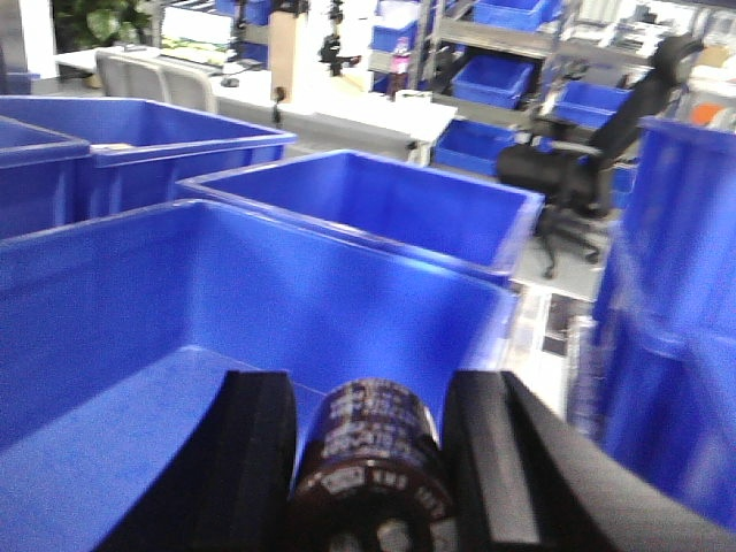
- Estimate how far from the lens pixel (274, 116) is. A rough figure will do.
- 177 cm
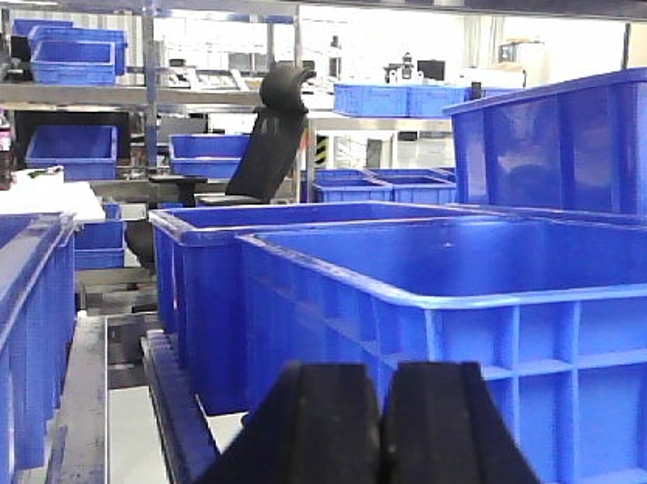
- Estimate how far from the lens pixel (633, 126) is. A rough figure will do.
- 79 cm
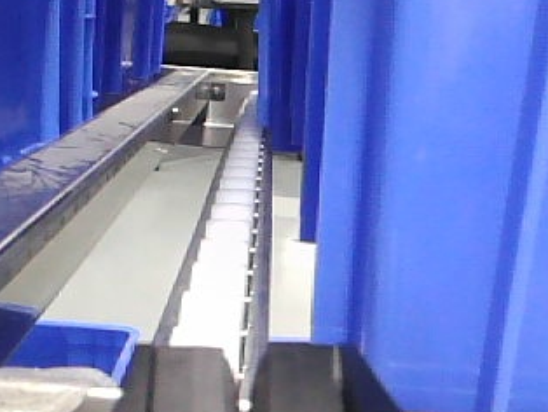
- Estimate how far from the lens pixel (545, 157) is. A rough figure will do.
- 19 cm
